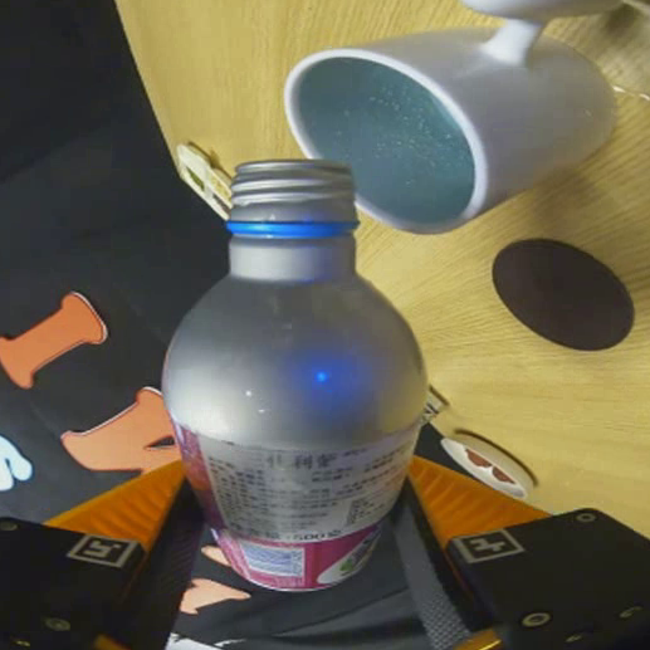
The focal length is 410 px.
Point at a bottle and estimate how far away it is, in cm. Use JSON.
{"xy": [297, 376], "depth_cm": 7.6}
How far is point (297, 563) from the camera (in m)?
0.098
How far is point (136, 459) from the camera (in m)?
0.644
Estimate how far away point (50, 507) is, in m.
0.612
